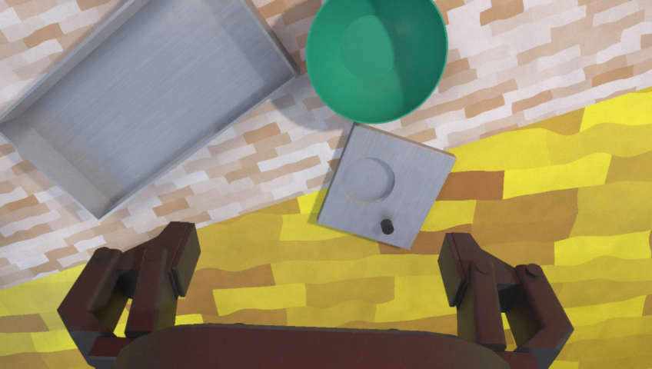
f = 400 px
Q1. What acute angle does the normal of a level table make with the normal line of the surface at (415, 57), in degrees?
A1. Around 43°

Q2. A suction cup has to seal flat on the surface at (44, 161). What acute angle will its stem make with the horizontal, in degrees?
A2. Around 0°

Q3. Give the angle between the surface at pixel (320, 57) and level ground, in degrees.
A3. Around 51°

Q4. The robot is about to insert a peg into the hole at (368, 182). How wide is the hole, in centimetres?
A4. Around 4 cm

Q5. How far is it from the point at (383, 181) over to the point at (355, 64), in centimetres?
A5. Around 9 cm

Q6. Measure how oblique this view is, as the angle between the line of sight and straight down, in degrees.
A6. Around 26°

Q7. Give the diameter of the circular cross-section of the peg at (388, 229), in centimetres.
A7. Around 1 cm

